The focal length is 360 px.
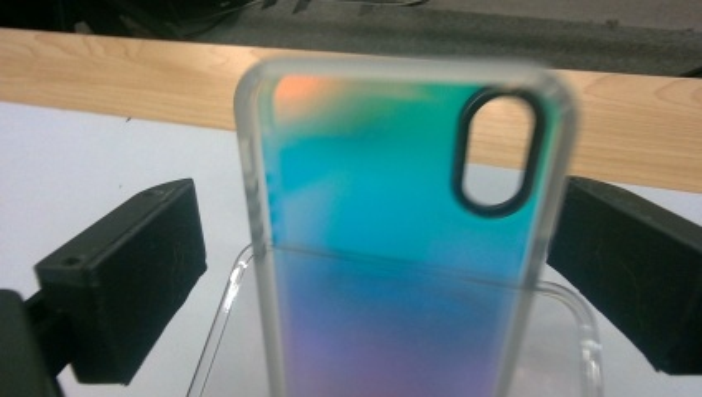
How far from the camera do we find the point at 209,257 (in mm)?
194

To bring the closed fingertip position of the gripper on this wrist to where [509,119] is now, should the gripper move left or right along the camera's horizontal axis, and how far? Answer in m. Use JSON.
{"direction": "right", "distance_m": 0.095}

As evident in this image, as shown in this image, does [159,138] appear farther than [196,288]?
Yes

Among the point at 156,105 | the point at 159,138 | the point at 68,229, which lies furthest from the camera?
the point at 156,105

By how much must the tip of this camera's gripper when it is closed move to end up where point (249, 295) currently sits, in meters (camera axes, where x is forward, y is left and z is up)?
(0.068, 0.060, -0.042)

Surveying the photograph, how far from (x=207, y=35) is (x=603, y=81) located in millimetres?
1397

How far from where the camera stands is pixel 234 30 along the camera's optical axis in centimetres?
131.9

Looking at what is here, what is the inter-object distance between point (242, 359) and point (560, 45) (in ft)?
4.090

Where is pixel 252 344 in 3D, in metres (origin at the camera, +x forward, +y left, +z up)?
(0.169, 0.046, -0.069)

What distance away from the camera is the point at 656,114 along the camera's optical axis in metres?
0.230

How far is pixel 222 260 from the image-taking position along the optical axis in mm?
192

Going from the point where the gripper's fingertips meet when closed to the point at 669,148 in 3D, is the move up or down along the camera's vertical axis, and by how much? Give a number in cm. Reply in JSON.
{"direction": "up", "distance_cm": 3.7}

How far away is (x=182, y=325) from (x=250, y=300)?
0.117 feet

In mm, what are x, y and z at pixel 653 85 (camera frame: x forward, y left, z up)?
(238, -202, 75)

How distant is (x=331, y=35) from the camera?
124.7 centimetres

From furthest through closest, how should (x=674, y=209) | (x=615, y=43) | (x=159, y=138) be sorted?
1. (x=615, y=43)
2. (x=159, y=138)
3. (x=674, y=209)

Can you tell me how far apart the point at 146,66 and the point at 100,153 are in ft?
0.359

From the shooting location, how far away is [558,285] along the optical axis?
0.540 ft

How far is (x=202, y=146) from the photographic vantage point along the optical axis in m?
0.232

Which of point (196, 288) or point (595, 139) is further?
point (595, 139)

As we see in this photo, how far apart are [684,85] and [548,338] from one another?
207mm

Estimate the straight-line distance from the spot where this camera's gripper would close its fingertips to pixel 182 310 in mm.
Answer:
127

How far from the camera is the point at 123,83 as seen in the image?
304 millimetres

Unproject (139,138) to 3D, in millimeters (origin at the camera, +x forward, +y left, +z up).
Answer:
(242, 143, 41)

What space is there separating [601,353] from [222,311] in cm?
17.3

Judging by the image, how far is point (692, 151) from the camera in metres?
0.215

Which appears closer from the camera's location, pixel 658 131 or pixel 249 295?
pixel 249 295
